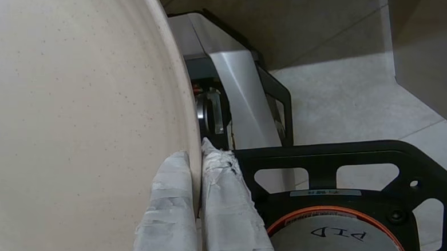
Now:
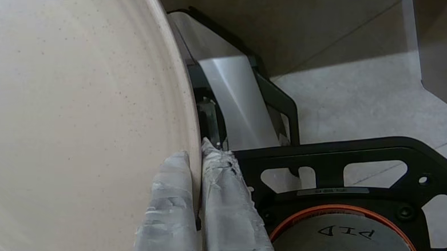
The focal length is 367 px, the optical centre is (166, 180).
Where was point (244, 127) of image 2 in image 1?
[246, 112]
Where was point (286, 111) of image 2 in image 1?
[282, 99]
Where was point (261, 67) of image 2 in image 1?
[261, 61]
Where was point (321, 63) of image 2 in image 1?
[312, 60]
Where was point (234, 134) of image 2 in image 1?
[238, 118]
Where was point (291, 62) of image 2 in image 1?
[286, 59]
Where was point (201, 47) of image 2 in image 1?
[211, 42]
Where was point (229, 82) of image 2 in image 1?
[235, 72]
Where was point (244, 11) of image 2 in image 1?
[246, 13]
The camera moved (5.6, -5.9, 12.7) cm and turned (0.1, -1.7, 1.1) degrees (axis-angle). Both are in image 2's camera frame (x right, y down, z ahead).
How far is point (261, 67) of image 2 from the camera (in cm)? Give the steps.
Match in image 1: (261, 61)
Lens distortion: small
Corrected for the turn = (261, 61) rotated by (-0.1, 1.7, -1.1) degrees = (270, 59)
Shift in x = 270 - 261 = 9 px, too small to triangulate
Estimated depth ~ 73.9 cm
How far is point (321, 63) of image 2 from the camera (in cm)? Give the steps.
Match in image 1: (312, 60)
Lens distortion: small
Corrected for the turn = (312, 60) rotated by (-0.1, 1.7, -1.1) degrees = (322, 56)
Shift in y = 56 - 63 = -7 px, too small to triangulate
Estimated depth ~ 86.6 cm
